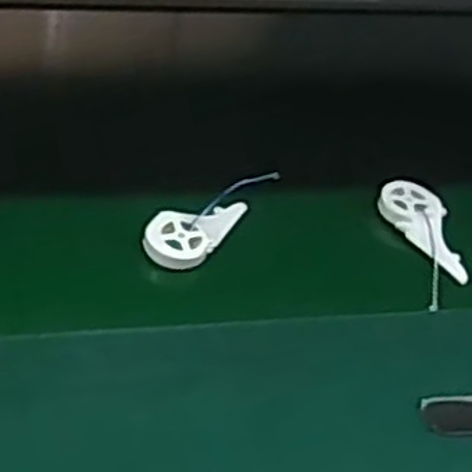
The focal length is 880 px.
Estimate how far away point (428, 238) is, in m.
0.646
